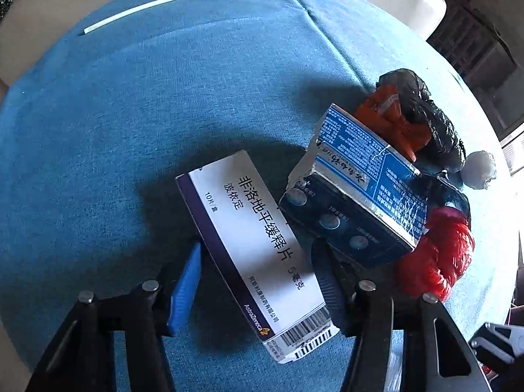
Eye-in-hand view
[request] Does the white medicine box at (256,244) stretch wider than 0.08 m? (Y/N)
[reply] N
[request] Which is farther away in this picture, the orange wrapper at (393,115) or the white medicine box at (256,244)?
[reply] The orange wrapper
